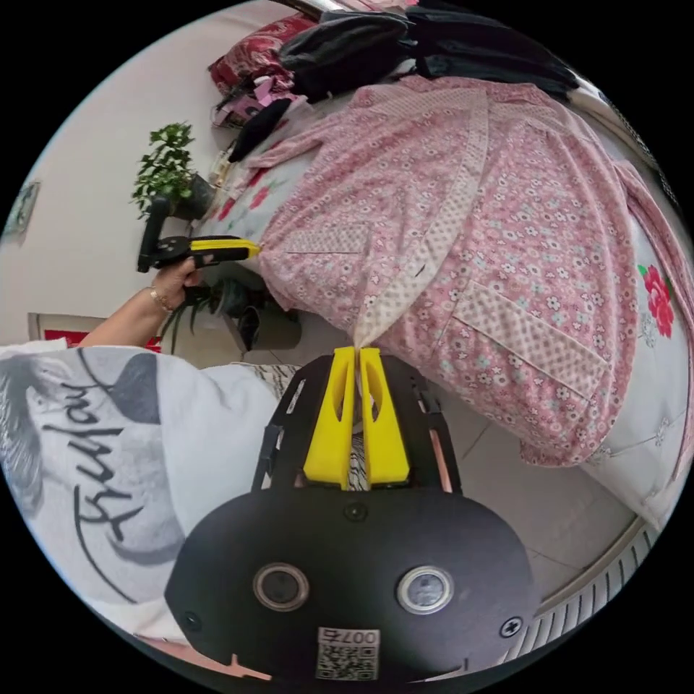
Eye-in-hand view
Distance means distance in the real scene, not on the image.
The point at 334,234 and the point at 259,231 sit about 10.2 in from each other.
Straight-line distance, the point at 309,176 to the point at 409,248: 12.0 in.
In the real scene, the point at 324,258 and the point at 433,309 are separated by 7.0 in, point to point.
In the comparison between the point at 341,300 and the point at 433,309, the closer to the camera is the point at 433,309.
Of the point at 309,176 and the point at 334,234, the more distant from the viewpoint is the point at 309,176.
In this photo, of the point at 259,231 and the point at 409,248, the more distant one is the point at 259,231.
